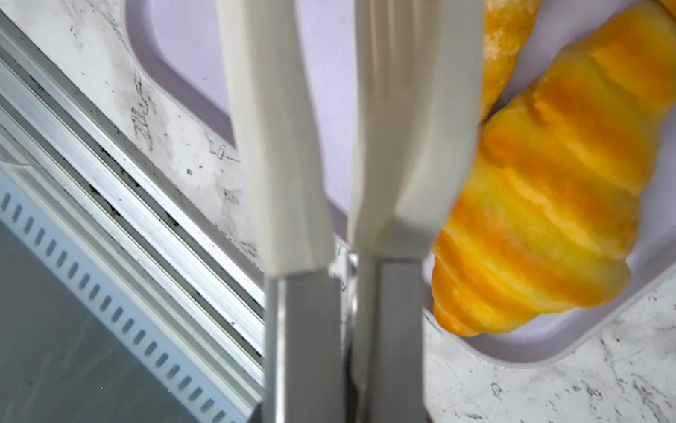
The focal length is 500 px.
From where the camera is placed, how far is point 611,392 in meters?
0.255

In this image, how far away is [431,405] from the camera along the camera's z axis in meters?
0.299

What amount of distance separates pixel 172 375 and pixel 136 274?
0.253ft

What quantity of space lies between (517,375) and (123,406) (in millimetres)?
295

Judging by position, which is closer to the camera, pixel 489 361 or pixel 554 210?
pixel 554 210

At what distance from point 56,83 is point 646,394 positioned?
1.171 feet

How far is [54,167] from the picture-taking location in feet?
1.078

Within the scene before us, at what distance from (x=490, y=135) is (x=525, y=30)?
3.9 centimetres

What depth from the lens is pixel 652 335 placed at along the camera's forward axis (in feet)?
0.770

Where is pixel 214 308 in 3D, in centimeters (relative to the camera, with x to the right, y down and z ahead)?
(-7.9, 5.5, 33.1)

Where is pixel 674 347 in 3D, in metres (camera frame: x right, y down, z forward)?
(0.152, 0.056, 0.233)

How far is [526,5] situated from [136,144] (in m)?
0.229

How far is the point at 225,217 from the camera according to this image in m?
0.295

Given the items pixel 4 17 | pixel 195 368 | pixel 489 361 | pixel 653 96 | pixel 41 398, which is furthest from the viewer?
pixel 41 398

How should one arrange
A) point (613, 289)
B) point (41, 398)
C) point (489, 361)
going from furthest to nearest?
1. point (41, 398)
2. point (489, 361)
3. point (613, 289)

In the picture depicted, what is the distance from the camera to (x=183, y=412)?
38.1 cm

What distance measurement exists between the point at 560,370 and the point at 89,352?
1.069 ft

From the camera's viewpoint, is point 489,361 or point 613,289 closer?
point 613,289

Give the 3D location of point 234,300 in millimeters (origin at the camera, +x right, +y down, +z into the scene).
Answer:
(-64, 49, 319)

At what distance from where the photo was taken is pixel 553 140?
0.174 meters

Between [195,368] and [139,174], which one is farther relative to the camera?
[195,368]

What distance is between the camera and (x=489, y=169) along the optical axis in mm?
187

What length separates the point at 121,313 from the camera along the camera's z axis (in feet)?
1.187
